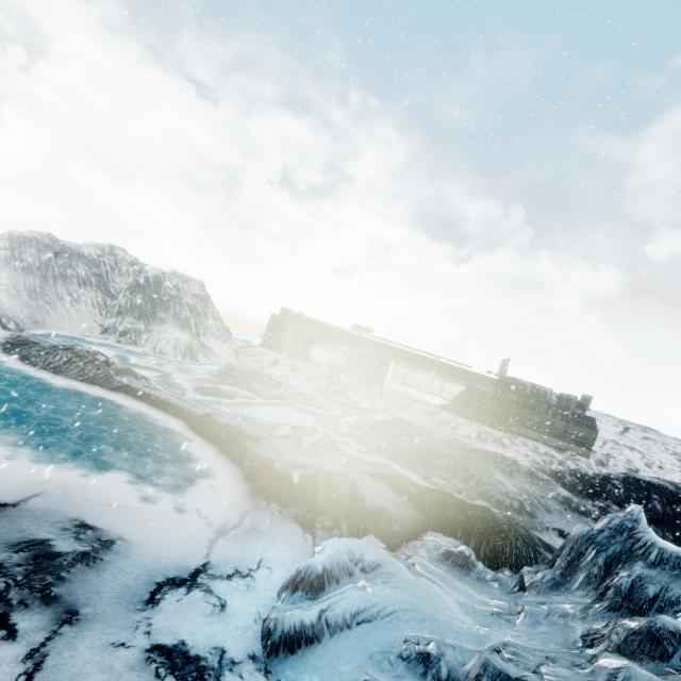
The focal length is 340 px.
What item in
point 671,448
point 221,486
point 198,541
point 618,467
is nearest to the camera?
point 198,541

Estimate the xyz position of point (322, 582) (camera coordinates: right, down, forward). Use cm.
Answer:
(-31, 422, 594)

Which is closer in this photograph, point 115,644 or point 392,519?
point 115,644

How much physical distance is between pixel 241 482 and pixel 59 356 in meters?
9.91

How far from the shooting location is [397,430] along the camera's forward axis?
1811 centimetres

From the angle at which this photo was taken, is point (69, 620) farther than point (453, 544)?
No

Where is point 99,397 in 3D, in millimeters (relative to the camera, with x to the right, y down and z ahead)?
(-8809, 2081, 12445)

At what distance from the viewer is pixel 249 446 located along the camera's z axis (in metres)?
11.4

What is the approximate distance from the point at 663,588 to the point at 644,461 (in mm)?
41239

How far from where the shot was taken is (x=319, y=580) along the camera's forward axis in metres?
5.93

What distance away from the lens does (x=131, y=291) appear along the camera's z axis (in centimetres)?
2495

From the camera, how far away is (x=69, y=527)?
19.5 ft

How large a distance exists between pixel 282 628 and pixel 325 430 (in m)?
12.4

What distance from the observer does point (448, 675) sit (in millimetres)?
4242

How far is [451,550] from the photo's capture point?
741 centimetres

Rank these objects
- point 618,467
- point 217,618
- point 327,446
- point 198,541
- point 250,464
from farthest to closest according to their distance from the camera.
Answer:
point 618,467 → point 327,446 → point 250,464 → point 198,541 → point 217,618

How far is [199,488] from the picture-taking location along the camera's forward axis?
348 inches

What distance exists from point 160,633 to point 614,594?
630 centimetres

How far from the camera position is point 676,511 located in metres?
17.0

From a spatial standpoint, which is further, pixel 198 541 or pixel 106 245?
pixel 106 245

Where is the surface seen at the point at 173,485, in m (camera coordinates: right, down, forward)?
(-4.24, 3.70, 8.68)

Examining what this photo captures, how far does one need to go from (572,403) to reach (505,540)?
2630cm

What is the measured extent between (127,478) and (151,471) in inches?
28.0
